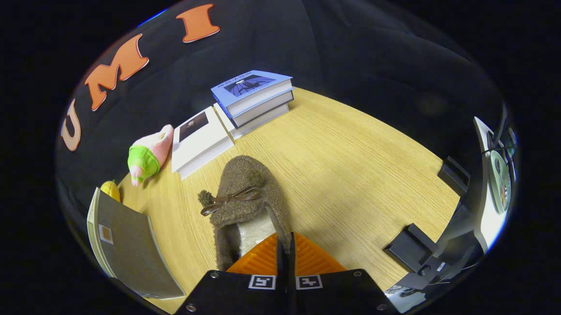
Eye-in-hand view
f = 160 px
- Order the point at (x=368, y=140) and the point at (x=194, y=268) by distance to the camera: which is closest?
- The point at (x=194, y=268).
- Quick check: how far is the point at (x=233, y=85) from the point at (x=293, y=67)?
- About 0.447 m.
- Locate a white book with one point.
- (x=199, y=140)
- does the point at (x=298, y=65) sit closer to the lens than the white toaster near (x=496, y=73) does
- I don't see the white toaster anywhere in the frame.
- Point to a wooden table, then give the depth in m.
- (x=360, y=166), 0.233 m
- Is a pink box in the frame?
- No.
